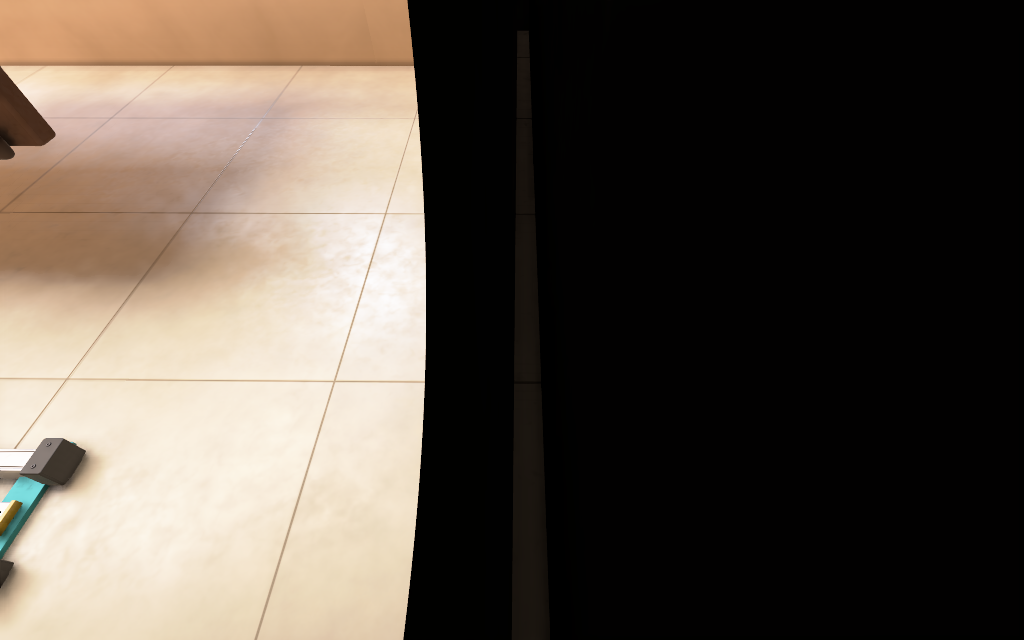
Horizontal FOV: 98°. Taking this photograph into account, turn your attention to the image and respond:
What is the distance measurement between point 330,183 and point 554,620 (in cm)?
138.6

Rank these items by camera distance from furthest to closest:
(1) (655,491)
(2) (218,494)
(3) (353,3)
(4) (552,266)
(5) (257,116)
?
(3) (353,3), (5) (257,116), (2) (218,494), (4) (552,266), (1) (655,491)

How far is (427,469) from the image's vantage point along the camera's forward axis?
20 mm

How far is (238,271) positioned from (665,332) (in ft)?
4.352

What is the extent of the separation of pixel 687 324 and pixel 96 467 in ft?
3.830

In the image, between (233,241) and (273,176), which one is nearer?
(233,241)

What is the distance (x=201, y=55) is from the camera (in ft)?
6.713

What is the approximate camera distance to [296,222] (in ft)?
4.421

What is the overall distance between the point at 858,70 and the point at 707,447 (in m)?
0.097

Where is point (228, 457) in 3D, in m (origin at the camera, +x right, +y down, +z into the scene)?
(-0.561, 0.272, 0.883)

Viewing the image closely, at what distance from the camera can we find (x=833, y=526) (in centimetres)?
7.9

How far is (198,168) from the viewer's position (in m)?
1.535

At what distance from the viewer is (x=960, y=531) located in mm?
56

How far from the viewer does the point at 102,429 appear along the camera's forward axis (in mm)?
922

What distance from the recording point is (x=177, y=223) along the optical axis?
134.6 cm

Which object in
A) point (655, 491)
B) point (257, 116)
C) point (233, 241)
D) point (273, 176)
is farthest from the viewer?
point (257, 116)

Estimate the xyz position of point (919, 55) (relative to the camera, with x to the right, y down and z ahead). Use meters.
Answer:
(0.057, -0.037, 0.062)

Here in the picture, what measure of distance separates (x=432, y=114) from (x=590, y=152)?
34.8cm

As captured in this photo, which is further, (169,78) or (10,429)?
(169,78)

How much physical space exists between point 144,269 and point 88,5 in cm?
159.2

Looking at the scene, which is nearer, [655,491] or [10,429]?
[655,491]

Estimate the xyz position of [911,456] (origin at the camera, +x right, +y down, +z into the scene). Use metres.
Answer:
(0.057, 0.019, 0.063)

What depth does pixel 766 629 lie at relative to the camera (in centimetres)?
9.9
